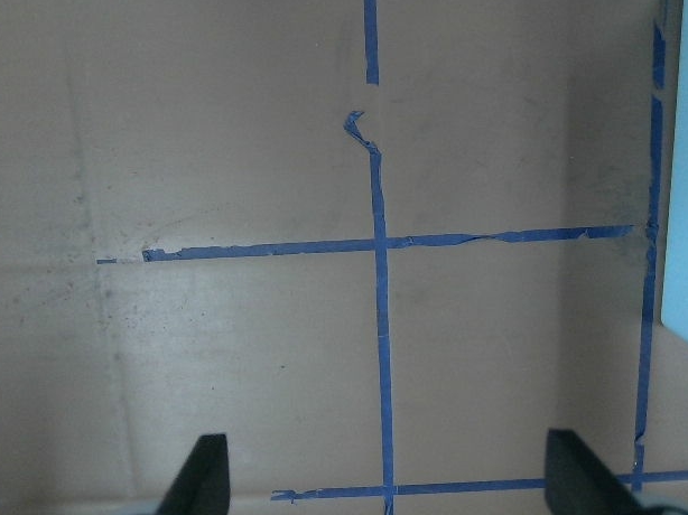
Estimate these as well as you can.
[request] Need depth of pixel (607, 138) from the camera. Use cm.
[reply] Approximately 43.3 centimeters.
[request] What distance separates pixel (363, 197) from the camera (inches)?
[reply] Roughly 17.6 inches.
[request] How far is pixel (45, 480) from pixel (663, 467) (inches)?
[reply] Somewhere around 23.5 inches.
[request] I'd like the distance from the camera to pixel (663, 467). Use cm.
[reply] Looks like 49.1 centimeters.
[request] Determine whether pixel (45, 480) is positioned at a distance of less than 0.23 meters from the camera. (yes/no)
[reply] no
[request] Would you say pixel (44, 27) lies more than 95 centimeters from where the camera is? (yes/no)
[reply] no
